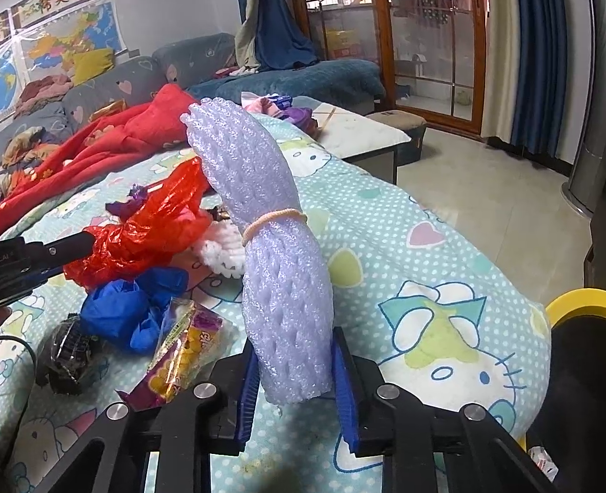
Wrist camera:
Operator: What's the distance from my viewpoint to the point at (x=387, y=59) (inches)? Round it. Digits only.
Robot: 75
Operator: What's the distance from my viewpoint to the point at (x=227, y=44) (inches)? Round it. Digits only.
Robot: 94
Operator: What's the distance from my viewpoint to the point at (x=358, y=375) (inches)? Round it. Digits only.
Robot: 3
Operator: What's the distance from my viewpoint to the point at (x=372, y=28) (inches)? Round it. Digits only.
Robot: 72
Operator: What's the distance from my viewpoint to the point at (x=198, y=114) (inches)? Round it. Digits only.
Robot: 5
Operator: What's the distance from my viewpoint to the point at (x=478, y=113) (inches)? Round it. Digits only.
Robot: 65
